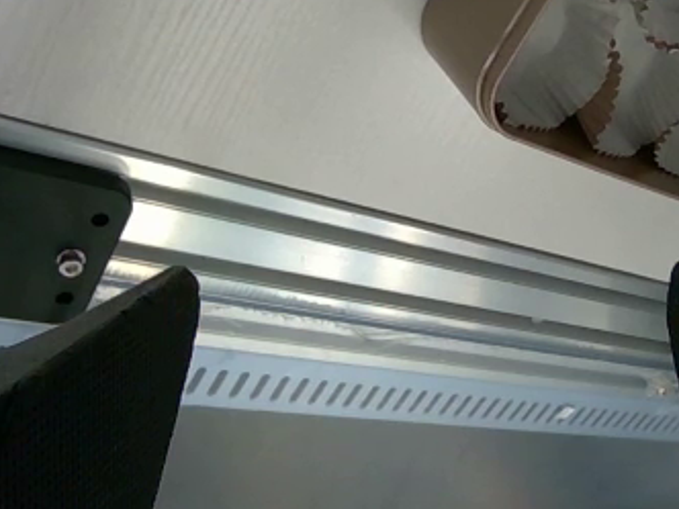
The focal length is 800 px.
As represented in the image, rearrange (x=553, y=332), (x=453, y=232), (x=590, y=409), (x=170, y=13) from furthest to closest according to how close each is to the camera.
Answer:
(x=590, y=409) > (x=553, y=332) > (x=453, y=232) > (x=170, y=13)

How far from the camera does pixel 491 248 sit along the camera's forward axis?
0.401m

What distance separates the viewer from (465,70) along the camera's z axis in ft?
0.902

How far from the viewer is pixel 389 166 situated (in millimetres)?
347

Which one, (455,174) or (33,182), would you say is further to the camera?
(455,174)

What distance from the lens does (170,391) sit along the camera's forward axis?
0.467 feet

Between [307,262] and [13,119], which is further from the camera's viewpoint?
[307,262]

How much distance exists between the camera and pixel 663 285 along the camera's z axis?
0.470m

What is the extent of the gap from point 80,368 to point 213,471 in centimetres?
35.5

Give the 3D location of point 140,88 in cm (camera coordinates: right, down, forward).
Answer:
(-7.1, -5.9, 29.1)

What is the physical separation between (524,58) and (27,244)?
0.674 feet

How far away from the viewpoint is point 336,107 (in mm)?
320

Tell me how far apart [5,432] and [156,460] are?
0.046 metres

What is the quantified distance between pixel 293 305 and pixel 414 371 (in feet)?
0.310

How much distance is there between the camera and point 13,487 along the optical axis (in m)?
0.095

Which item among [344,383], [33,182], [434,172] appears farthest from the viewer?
[344,383]

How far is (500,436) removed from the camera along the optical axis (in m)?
0.518

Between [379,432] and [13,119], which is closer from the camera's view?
[13,119]

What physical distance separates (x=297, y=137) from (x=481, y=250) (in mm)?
125

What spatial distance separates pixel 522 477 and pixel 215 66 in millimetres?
389

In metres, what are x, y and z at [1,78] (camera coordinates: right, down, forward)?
(-0.112, -0.059, 0.275)

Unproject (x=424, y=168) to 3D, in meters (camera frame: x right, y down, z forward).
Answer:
(0.038, -0.038, 0.353)

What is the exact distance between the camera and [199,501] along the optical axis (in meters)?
0.464
